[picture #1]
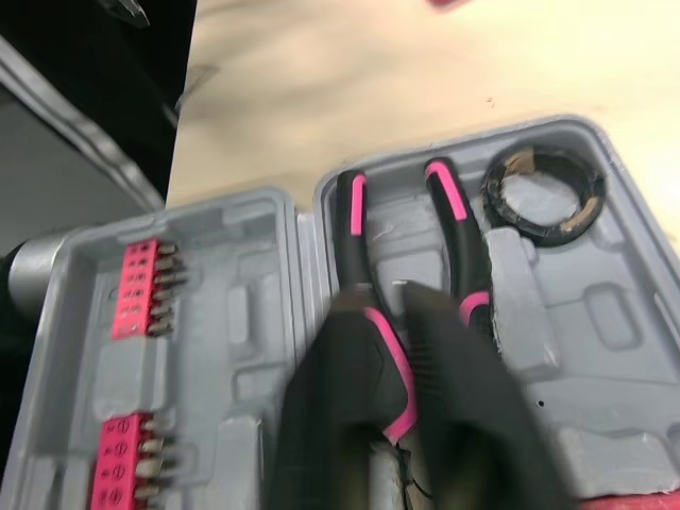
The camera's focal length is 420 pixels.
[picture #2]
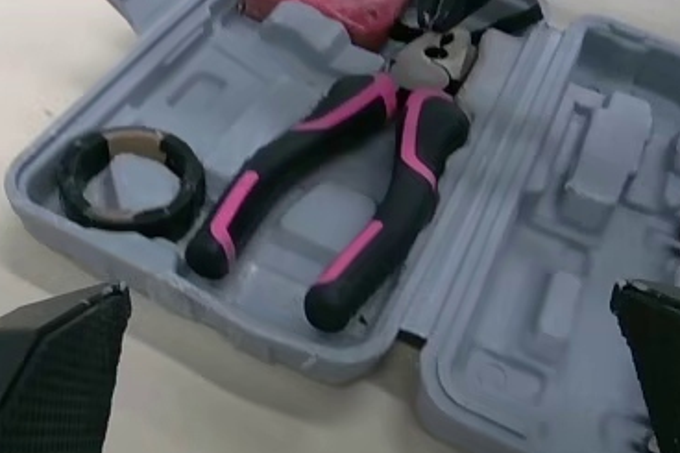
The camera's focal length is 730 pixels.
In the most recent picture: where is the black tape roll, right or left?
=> left
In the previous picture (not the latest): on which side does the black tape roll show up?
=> right
